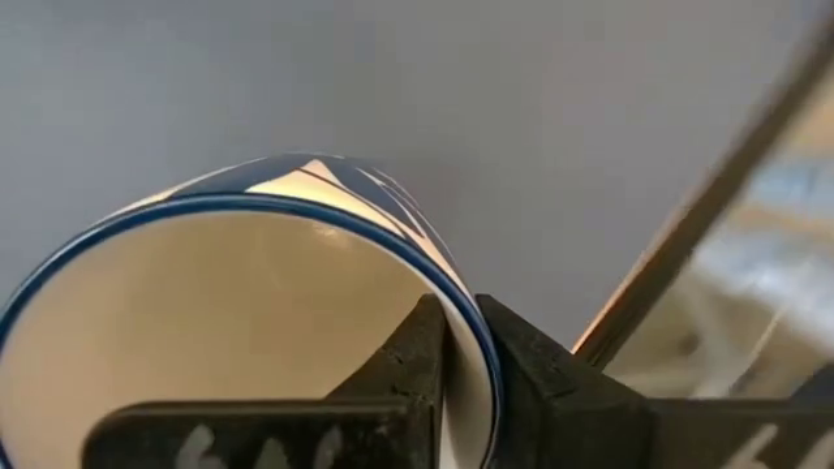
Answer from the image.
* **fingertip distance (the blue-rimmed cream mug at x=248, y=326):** 2.3 inches
